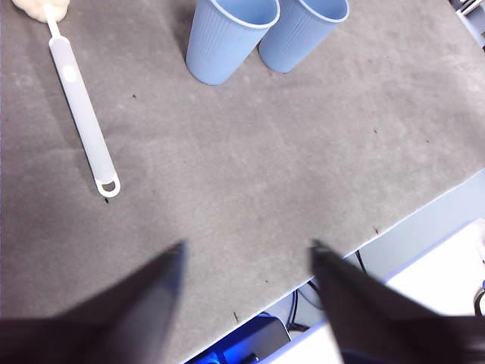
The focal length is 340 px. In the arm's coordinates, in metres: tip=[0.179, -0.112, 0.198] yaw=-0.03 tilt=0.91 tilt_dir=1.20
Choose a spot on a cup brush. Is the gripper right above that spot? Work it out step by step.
Cup brush: pixel (79, 114)
Spot straight below the gripper: (157, 313)
Error right in the image ≈ -0.093 m
Error up in the image ≈ 0.166 m
Image right, in the arm's axes = (cos(yaw), sin(yaw)) = (cos(-0.03), sin(-0.03)) = (1.000, -0.030)
Image up, in the arm's axes = (-sin(yaw), cos(yaw)) = (0.030, 1.000)
Move = error right × image right + error up × image up = -0.093 × (1.000, -0.030) + 0.166 × (0.030, 1.000) = (-0.088, 0.169) m
Target = tip + move = (0.179, -0.112) + (-0.088, 0.169) = (0.091, 0.057) m
Length of the move = √((-0.088)² + 0.169²) = 0.191 m
Lined up (within 0.02 m)? 0.191 ≥ 0.02, so no
